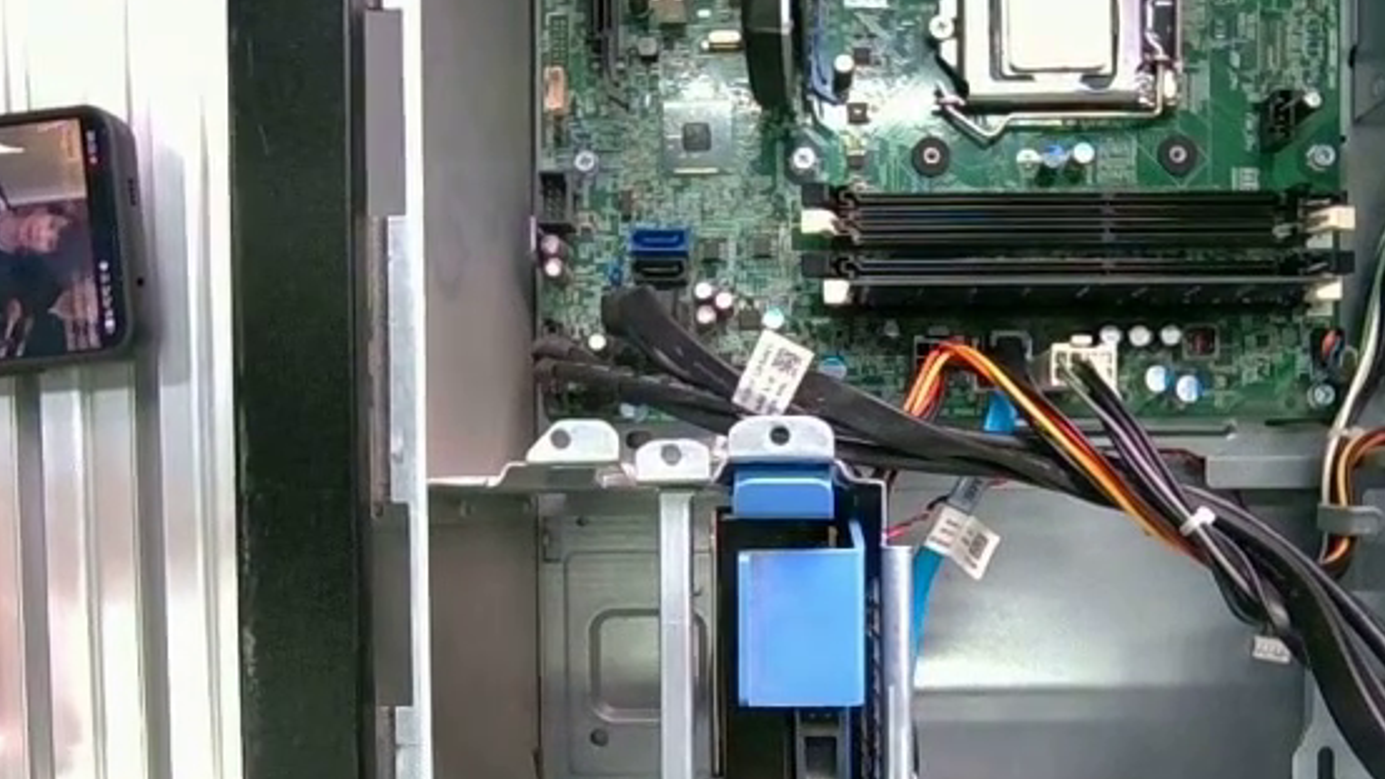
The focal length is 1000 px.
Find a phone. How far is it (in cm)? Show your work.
Position in the image: (63, 166)
Edge pixels: (65, 108), (65, 364)
Size in pixels = 364 - 108 = 256 px
Real size ~ 8.0 cm
Depth = focal length * real size / size in pixels = 1000 * 8.0 / 256 = 31.2 cm
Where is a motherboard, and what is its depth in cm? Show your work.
Position in the image: (875, 139)
Edge pixels: (542, 169), (1338, 169)
Size in pixels = 1338 - 542 = 796 px
Real size ~ 24.1 cm
Depth = focal length * real size / size in pixels = 1000 * 24.1 / 796 = 30.3 cm
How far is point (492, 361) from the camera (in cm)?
25.0
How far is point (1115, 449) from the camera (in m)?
0.26
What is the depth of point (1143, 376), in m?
0.30
